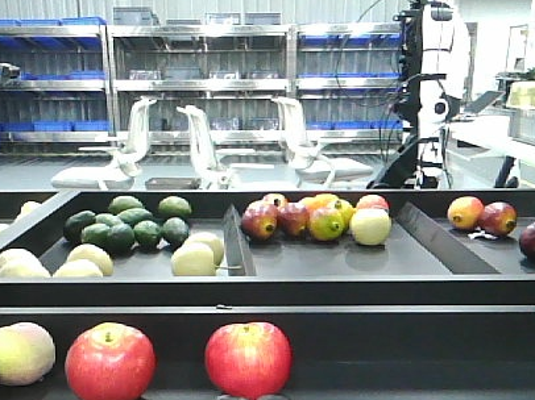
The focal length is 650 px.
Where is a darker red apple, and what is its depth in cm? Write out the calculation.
Position in the image: (111, 362)
Edge pixels: (65, 365), (154, 365)
Apparent size = 154 - 65 = 89 px
Physical size ≈ 9.7 cm
Depth = focal length · physical size / apparent size = 650 · 9.7 / 89 = 70.8 cm
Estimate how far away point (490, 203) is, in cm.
159.1
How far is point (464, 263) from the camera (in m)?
1.146
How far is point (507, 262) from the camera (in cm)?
126.4
